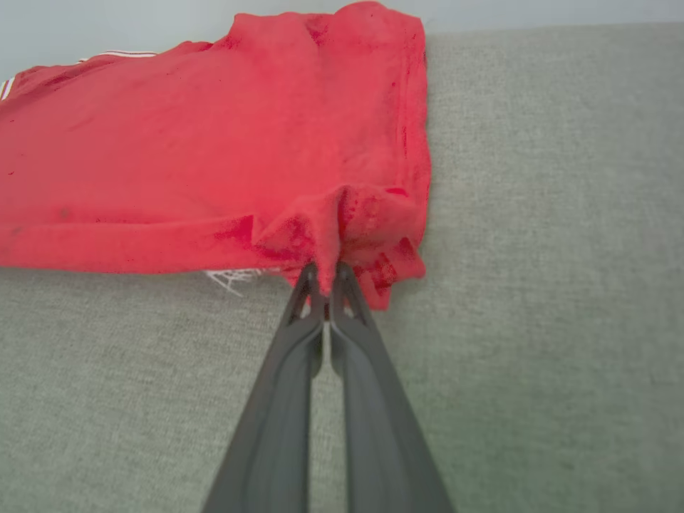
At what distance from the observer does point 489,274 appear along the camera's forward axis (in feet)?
0.474

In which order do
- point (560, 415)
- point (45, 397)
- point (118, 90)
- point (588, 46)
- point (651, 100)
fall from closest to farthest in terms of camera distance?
point (560, 415) → point (45, 397) → point (651, 100) → point (588, 46) → point (118, 90)

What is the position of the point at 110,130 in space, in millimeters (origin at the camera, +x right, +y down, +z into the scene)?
(-163, -89, 232)

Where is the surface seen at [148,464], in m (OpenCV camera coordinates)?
(-0.073, 0.078, 0.125)

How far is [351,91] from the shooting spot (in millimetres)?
207

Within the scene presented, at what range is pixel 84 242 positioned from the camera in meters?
0.161

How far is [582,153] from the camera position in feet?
0.557

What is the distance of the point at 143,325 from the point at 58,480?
0.219ft

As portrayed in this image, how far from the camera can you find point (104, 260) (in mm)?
158

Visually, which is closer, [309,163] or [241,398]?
[241,398]

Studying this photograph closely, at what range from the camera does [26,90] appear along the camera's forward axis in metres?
0.288

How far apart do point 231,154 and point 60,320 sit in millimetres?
122

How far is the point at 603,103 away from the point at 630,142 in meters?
0.031

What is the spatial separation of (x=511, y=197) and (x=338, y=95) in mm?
114

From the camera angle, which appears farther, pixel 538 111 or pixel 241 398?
pixel 538 111

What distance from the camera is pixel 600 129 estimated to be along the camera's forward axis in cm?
17.7

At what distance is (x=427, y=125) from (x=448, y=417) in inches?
5.77

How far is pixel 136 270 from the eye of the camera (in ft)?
0.511

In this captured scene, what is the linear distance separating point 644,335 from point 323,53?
0.778ft

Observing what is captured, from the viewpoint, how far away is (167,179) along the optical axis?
19.1cm

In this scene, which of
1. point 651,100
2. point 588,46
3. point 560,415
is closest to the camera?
point 560,415

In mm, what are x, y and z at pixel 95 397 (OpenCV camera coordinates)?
(-104, 60, 140)

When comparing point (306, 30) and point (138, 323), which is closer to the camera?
point (138, 323)
